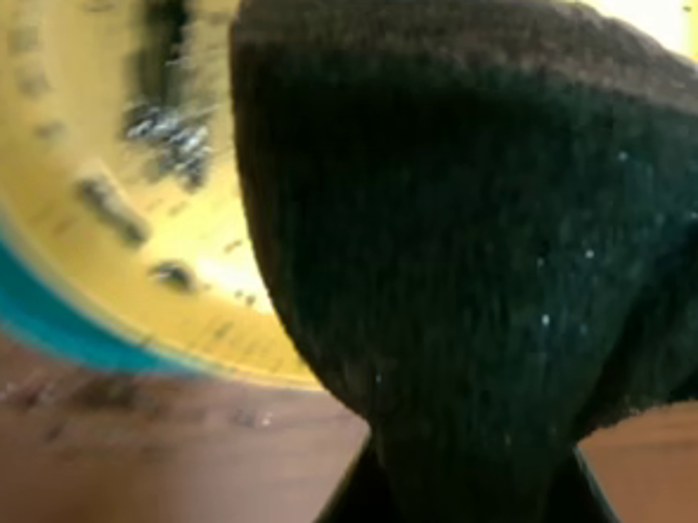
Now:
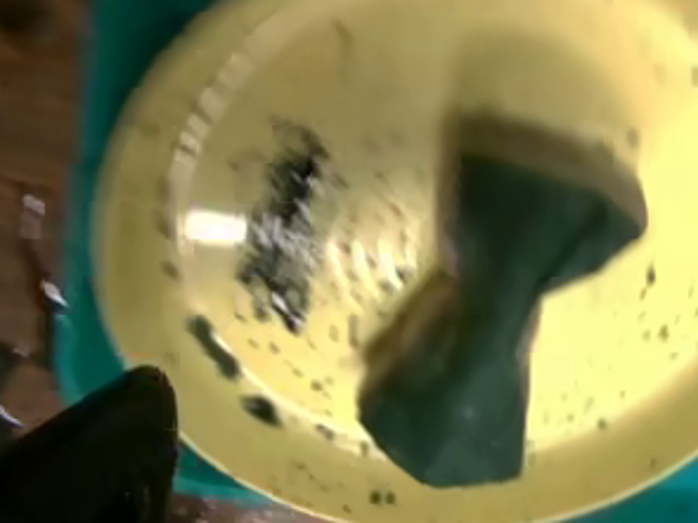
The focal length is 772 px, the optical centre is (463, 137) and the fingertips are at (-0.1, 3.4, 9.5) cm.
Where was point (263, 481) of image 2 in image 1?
[184, 346]
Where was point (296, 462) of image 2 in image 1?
[221, 326]
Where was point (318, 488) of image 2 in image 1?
[245, 349]
